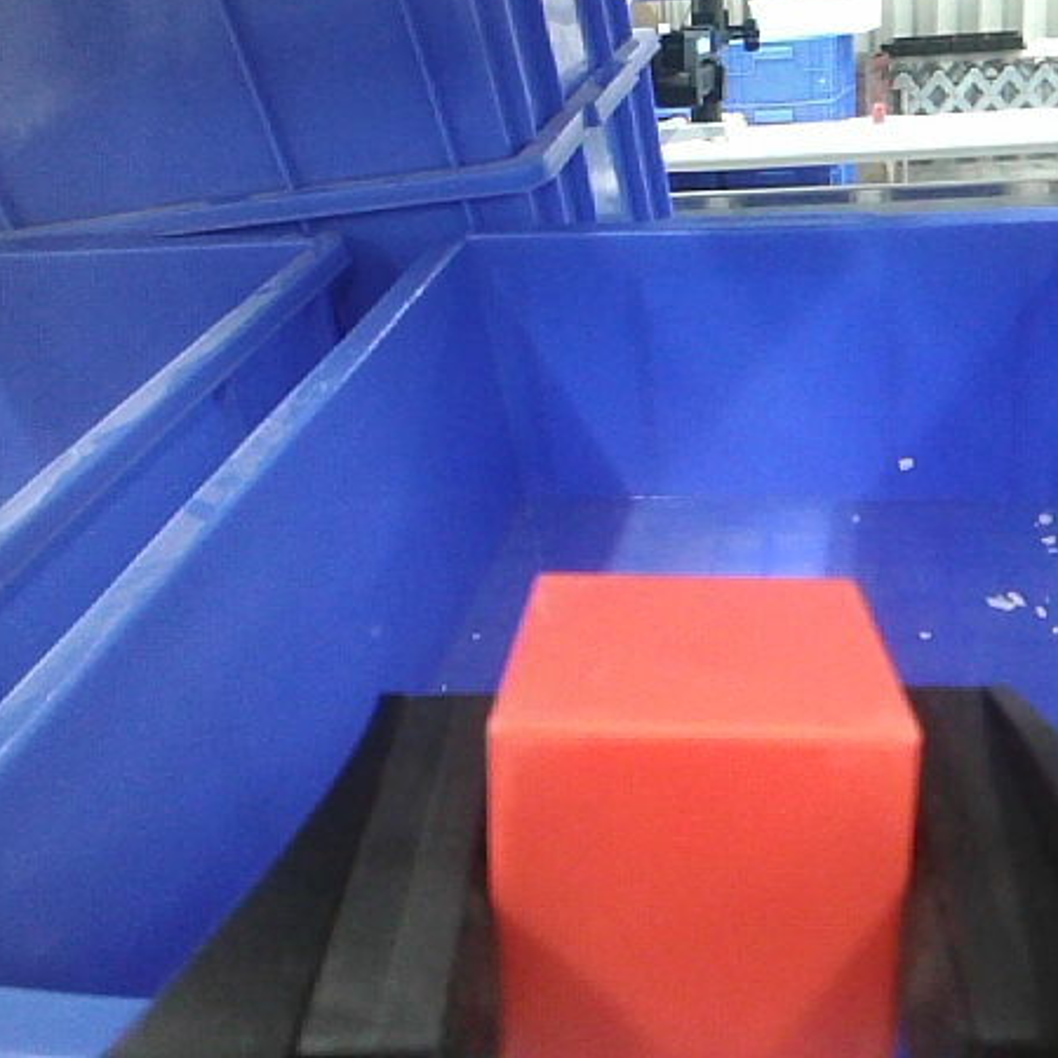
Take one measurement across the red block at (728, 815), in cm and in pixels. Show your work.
Actual size ~ 3.1 cm
Opposite edges: (487, 815), (918, 815)
Apparent size = 918 - 487 = 431 px
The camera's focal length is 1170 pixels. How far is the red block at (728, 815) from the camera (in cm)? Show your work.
Distance from the camera = focal length * actual size / apparent size = 1170 * 3.1 / 431 = 8.4 cm
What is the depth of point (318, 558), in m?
0.459
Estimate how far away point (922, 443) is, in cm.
64.3
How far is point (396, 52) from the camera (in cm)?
60.4
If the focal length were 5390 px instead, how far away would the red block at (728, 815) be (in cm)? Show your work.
Distance from the camera = focal length * actual size / apparent size = 5390 * 3.1 / 431 = 38.8 cm
